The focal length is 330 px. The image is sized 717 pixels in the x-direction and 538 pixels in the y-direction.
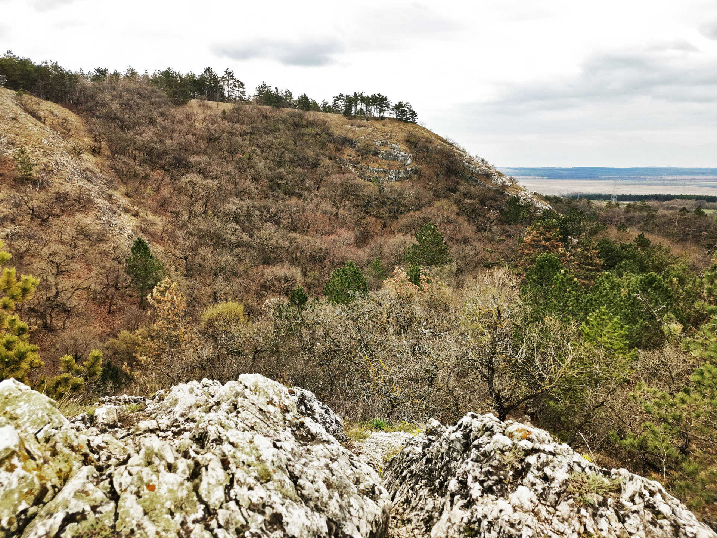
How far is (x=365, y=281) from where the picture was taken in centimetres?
2930

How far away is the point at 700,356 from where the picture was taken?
930 cm

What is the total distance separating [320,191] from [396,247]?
69.1ft

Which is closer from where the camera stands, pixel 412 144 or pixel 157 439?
pixel 157 439

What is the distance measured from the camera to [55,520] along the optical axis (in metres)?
2.85

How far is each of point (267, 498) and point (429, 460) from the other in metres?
2.82

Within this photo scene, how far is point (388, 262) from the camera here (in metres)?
41.5

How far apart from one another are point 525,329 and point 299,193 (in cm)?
4531

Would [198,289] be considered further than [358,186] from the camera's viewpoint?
No

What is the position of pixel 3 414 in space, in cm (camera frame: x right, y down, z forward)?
(-376, 154, 353)

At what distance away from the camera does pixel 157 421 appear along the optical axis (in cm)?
472

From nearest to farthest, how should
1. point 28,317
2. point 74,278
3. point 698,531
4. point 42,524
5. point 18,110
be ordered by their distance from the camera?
1. point 42,524
2. point 698,531
3. point 28,317
4. point 74,278
5. point 18,110

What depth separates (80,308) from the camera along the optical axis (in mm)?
26375

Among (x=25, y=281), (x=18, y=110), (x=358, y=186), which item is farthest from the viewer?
(x=358, y=186)

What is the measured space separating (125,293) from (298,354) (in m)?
20.4

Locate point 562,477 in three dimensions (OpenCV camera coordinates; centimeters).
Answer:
(262, 267, 427)

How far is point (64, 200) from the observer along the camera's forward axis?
107 ft

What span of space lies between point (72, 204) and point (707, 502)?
45282 mm

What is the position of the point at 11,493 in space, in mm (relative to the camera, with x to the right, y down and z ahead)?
(-3032, 1965, 2912)

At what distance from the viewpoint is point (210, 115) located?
209ft

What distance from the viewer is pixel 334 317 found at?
19.8 meters

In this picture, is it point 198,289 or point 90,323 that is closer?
point 90,323

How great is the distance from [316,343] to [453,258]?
24985mm
